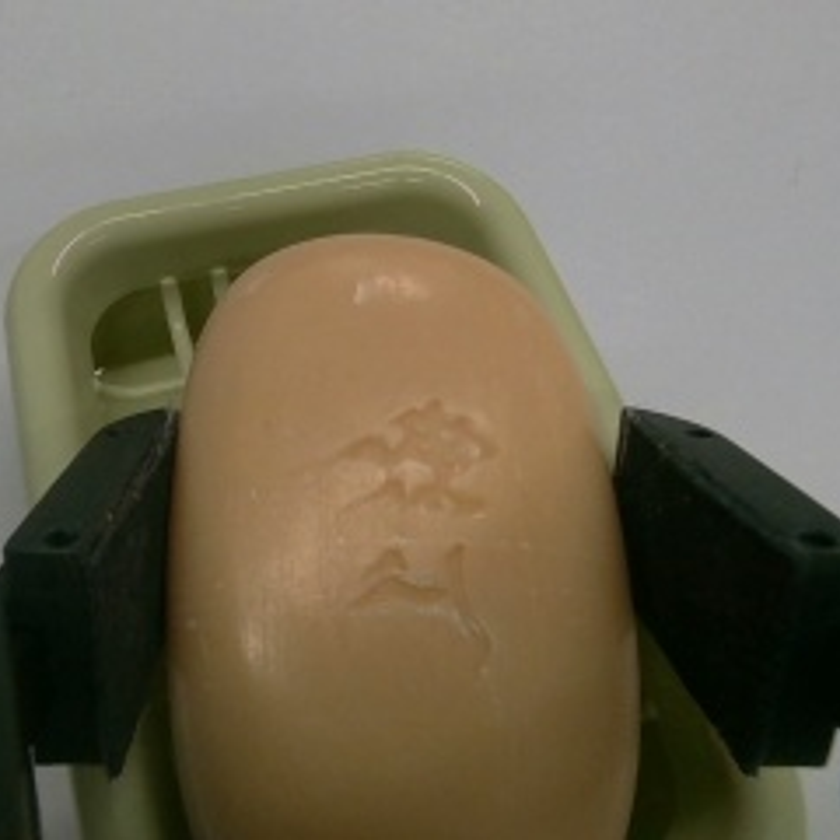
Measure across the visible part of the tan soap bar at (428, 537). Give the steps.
Real span ≈ 5.0 cm
Edges: (173, 537), (617, 537)
Apparent span = 617 − 173 = 444 px
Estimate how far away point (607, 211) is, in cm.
16.8
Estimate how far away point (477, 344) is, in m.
0.089
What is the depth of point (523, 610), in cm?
7.7
